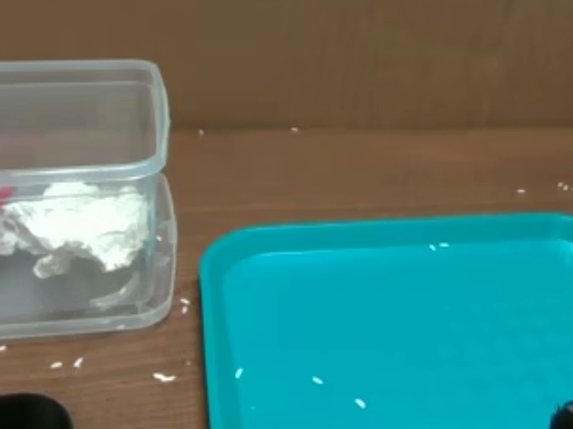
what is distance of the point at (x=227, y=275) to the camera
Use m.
0.399
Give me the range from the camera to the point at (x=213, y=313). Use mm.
359
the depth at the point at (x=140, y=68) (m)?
0.443
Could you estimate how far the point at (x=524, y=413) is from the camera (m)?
0.317
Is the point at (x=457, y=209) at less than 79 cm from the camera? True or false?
true
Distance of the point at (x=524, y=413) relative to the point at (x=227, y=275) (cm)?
19.0
